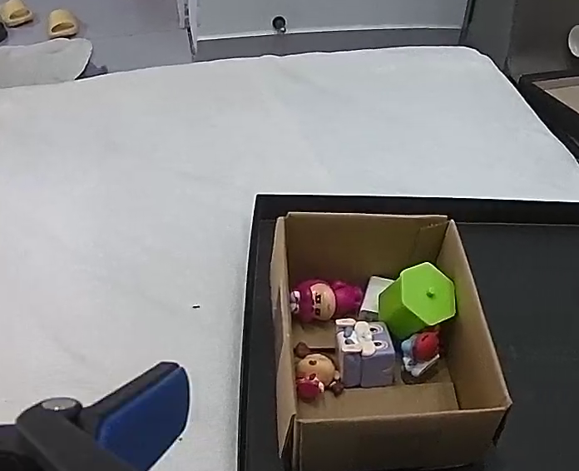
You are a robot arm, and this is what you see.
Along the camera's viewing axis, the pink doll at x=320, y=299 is 555 mm out.
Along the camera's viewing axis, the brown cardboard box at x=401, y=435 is 426 mm out.
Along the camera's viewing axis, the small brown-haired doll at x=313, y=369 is 507 mm out.
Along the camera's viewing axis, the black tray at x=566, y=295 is 615 mm out.
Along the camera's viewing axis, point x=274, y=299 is 555 mm out.
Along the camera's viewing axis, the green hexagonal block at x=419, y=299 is 513 mm out.
